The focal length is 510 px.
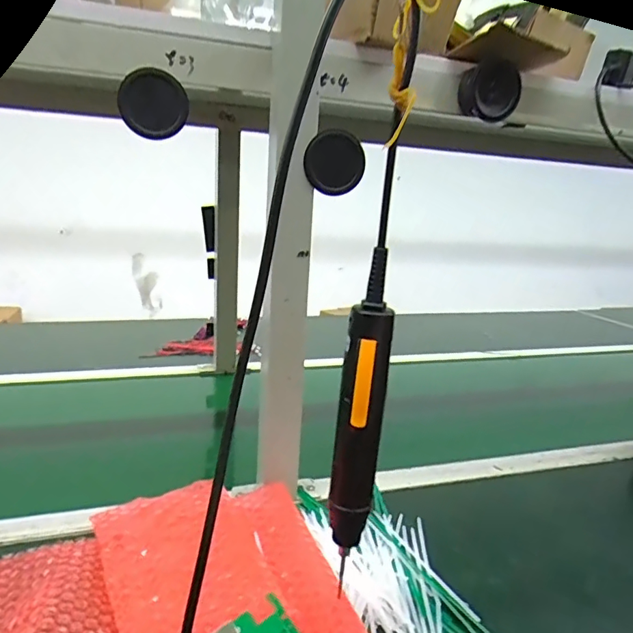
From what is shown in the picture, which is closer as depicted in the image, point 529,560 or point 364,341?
point 364,341

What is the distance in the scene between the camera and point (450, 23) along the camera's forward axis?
56.0 centimetres

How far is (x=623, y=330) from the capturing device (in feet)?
5.429

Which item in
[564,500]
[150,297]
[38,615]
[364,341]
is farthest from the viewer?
[150,297]

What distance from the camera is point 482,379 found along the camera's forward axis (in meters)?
1.140

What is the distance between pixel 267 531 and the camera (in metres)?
0.497

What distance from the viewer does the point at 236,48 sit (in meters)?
0.516

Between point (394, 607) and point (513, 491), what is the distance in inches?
10.80

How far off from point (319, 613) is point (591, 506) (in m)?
0.392

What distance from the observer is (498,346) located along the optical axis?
1705 mm

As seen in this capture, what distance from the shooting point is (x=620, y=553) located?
0.537 m

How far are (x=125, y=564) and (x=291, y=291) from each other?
11.49 inches

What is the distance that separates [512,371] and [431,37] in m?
0.797

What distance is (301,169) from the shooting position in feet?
1.625

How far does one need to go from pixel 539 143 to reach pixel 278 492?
0.808 m

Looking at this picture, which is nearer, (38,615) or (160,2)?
(38,615)

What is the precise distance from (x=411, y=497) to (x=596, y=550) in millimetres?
199

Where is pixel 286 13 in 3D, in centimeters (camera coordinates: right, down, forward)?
(-2.8, -28.2, 47.0)

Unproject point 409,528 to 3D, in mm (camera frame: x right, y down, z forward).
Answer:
(100, 227, 542)

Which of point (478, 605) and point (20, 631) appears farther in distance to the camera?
point (478, 605)

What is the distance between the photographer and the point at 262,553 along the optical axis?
471mm

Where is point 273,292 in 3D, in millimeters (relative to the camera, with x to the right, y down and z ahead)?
(-45, -24, 520)

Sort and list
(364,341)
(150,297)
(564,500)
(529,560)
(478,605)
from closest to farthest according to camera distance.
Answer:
(364,341), (478,605), (529,560), (564,500), (150,297)
